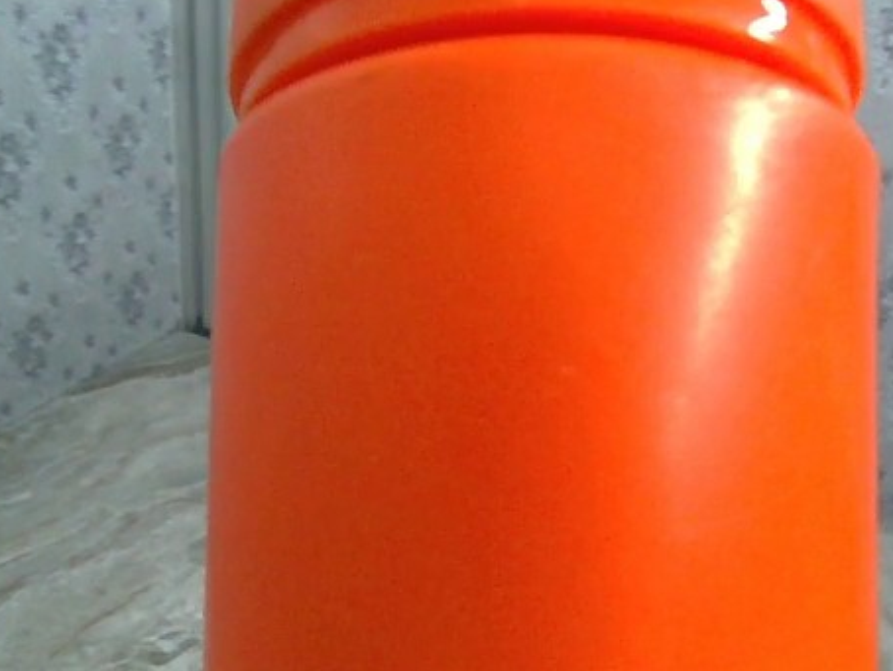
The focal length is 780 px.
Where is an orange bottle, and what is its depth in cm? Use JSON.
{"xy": [541, 553], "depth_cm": 4.6}
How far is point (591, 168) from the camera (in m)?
0.05
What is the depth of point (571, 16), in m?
0.05
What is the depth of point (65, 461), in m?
0.52
